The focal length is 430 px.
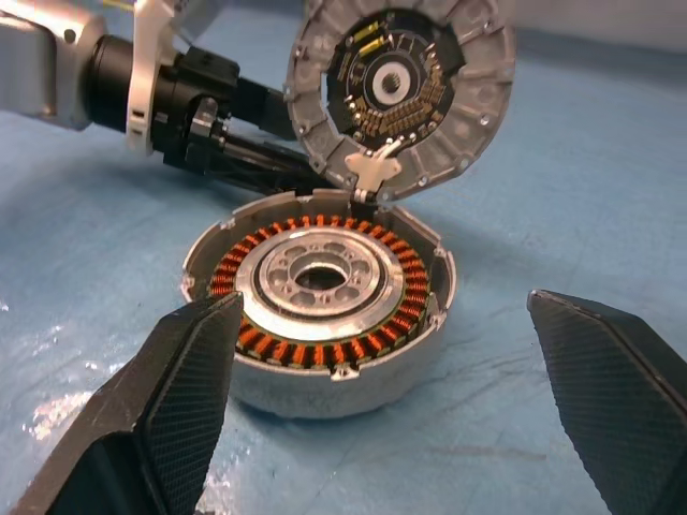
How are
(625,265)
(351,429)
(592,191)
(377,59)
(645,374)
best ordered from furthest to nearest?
(592,191) > (625,265) > (377,59) > (351,429) > (645,374)

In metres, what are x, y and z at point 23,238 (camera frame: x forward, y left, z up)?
(0.216, 0.162, 0.011)

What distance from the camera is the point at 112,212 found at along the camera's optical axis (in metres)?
0.235

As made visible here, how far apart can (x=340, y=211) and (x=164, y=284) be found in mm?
87

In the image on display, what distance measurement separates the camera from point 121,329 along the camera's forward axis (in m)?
0.175

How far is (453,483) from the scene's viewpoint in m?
0.129

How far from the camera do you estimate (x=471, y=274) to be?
0.660 feet

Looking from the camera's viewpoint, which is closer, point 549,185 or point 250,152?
point 250,152

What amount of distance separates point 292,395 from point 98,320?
0.104m

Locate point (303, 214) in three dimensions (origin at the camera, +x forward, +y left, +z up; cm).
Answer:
(18.9, 1.5, 2.0)

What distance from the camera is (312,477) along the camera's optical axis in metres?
0.131

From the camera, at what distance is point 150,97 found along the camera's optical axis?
21.3 cm

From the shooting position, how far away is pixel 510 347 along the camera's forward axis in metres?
0.168

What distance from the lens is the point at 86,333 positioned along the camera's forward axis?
0.567 feet

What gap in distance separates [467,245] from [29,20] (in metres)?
0.238

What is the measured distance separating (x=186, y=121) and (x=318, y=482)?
0.184 meters

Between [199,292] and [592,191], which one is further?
[592,191]

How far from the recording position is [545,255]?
0.212 meters

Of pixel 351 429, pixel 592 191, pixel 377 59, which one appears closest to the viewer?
pixel 351 429

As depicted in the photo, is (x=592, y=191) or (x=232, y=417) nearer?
(x=232, y=417)

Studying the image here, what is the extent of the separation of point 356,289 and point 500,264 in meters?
0.092

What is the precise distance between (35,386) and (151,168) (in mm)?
157

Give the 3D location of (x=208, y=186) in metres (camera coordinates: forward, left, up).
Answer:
(0.257, 0.078, 0.044)
